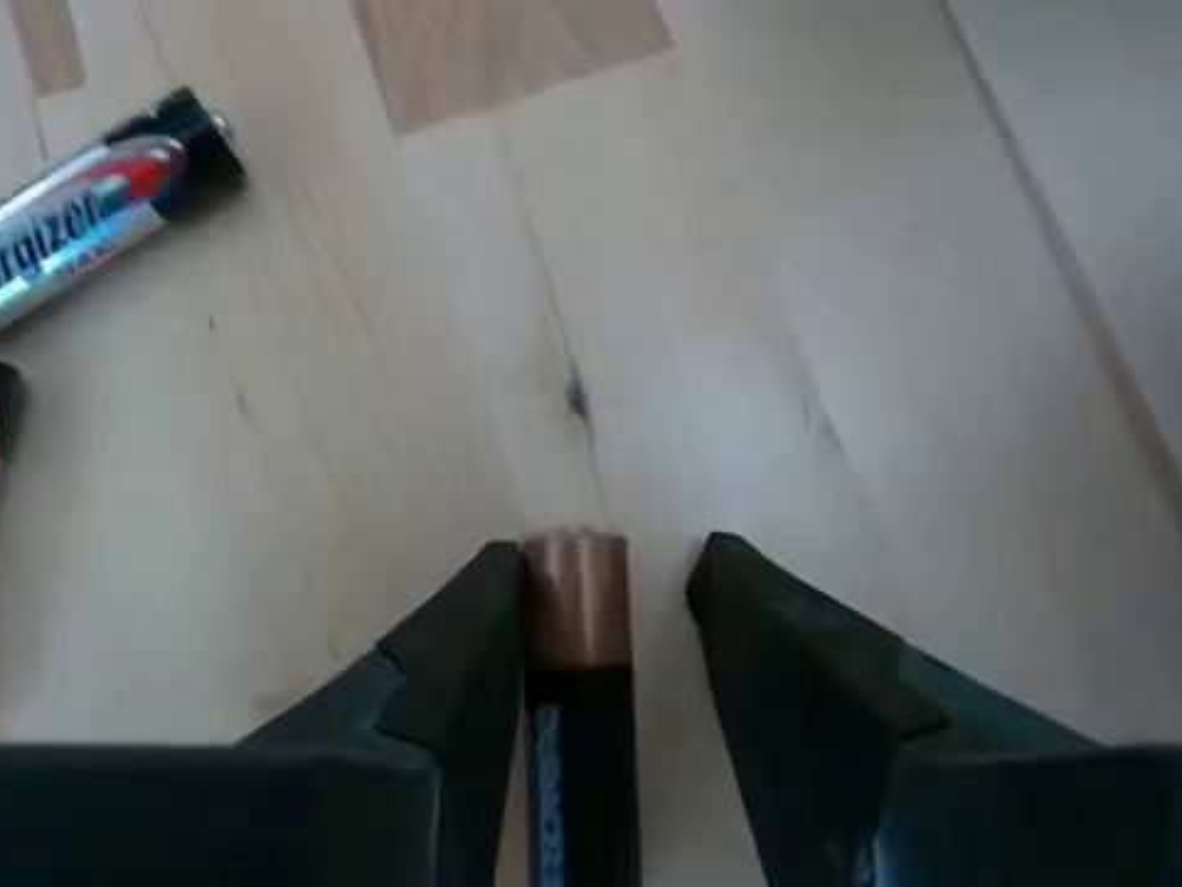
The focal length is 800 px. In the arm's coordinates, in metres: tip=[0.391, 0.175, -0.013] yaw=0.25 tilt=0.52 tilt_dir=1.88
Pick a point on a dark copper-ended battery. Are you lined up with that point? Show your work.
Dark copper-ended battery: at (574, 646)
Going straight down, the gripper lands at: (610, 588)
Gap right in the image ~ -0.006 m
Gap up in the image ~ -0.007 m
Image right, in the arm's axes = (cos(yaw), sin(yaw)) = (cos(0.25), sin(0.25)) = (0.969, 0.247)
Image up, in the arm's axes = (-sin(yaw), cos(yaw)) = (-0.247, 0.969)
Move = gap right * image right + gap up * image up = -0.006 * (0.969, 0.247) + (-0.007) * (-0.247, 0.969) = (-0.004, -0.008) m
New position = tip + move = (0.391, 0.175) + (-0.004, -0.008) = (0.387, 0.167) m
Distance to move = sqrt((-0.004)**2 + (-0.008)**2) = 0.009 m
Lined up (within 0.02 m)? 0.009 < 0.02, so yes
